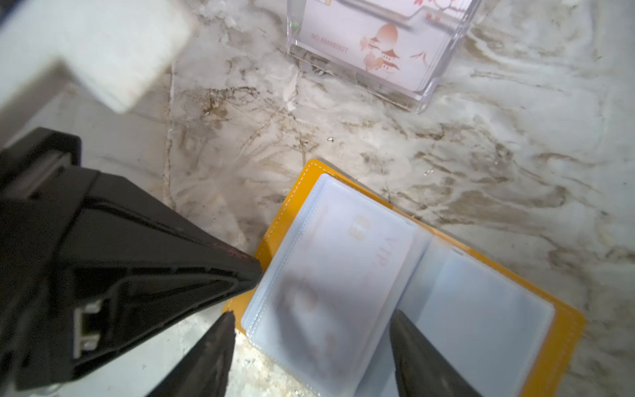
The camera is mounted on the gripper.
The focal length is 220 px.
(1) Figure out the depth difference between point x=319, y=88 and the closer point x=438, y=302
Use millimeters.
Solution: 41mm more distance.
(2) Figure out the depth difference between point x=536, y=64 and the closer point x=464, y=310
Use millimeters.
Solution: 31mm more distance.
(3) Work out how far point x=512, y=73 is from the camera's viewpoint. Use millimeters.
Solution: Point x=512, y=73 sits about 143mm away.
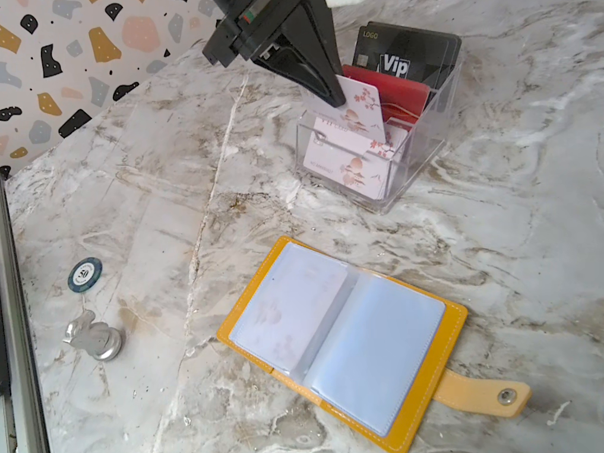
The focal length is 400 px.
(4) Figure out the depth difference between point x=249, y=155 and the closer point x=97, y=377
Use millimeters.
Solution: 120mm more distance.
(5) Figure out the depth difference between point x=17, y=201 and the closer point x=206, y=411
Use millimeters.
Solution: 220mm more distance.
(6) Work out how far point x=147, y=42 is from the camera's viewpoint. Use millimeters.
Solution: Point x=147, y=42 sits about 644mm away.
